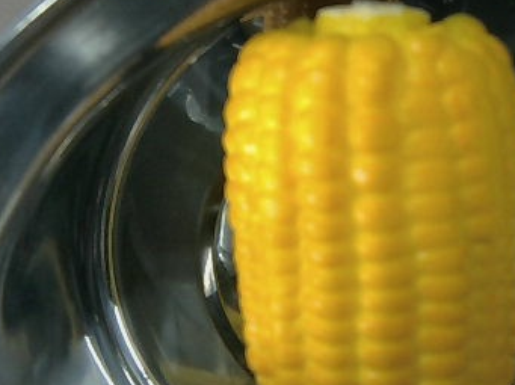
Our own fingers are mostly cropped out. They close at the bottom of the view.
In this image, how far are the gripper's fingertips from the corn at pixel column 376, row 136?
0.08 metres from the fingertips.

